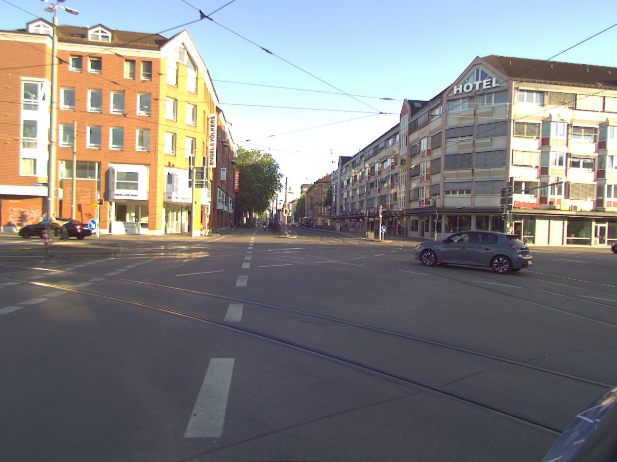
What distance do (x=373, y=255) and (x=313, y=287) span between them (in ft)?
34.8

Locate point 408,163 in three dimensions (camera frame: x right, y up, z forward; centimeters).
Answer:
(1402, 923, 5493)

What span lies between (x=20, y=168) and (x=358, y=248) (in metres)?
30.4

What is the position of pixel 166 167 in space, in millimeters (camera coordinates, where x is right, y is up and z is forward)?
(-13784, 5955, 36188)

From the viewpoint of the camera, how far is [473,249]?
14.1 metres

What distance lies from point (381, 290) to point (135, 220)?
41459 mm

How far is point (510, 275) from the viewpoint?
1237 cm

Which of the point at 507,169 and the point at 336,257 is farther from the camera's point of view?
the point at 507,169

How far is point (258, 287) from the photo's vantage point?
8.34m

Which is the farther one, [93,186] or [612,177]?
[612,177]

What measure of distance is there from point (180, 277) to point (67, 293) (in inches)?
109

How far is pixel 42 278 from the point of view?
8333mm

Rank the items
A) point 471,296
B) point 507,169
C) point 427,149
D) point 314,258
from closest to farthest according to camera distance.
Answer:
point 471,296, point 314,258, point 507,169, point 427,149

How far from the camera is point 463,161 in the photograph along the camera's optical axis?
43.4 metres

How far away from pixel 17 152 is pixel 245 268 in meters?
32.4

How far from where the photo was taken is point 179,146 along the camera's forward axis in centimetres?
3699

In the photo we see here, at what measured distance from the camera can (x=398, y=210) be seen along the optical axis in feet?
188

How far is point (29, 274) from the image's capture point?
8.81 m

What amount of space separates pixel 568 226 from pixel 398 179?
24.5 m

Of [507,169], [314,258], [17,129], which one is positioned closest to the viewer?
[314,258]

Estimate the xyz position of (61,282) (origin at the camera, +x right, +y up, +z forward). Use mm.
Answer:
(-5361, -1078, 7987)

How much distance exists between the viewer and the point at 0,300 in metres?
6.02

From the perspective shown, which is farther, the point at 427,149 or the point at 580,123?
the point at 427,149
